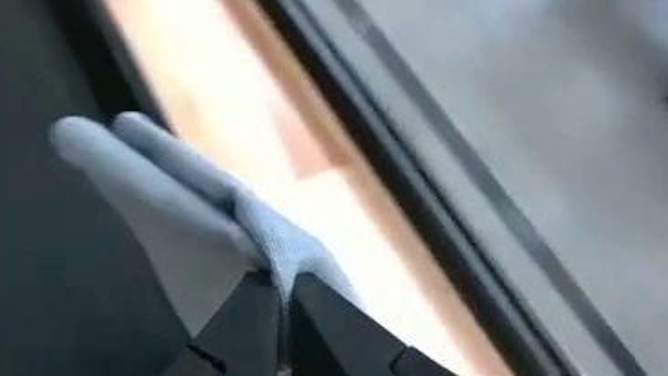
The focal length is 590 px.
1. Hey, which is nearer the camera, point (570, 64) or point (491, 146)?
point (491, 146)
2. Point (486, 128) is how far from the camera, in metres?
1.94
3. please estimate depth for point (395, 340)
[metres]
0.08
